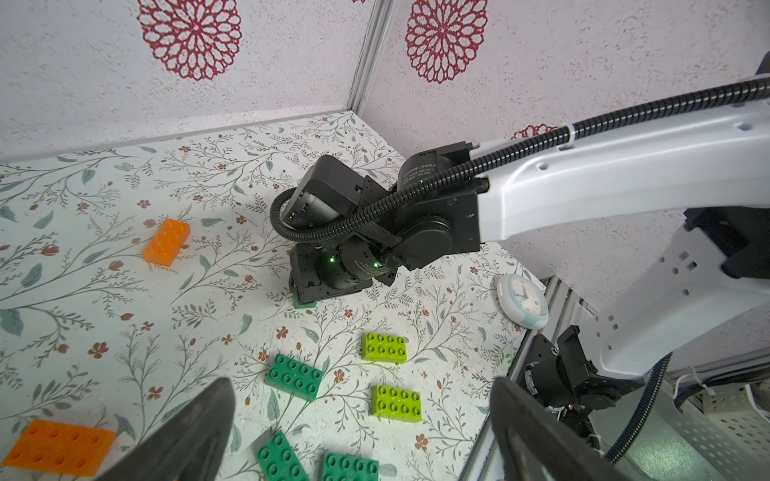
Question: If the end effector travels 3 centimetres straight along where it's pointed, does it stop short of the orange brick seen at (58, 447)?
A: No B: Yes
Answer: B

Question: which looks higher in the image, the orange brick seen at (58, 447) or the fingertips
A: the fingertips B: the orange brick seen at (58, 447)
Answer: A

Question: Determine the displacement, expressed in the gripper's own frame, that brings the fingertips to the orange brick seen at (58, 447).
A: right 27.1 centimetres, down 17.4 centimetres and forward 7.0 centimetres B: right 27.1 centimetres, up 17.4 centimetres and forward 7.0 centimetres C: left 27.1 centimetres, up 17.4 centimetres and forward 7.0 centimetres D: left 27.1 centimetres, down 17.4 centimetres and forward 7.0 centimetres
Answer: D

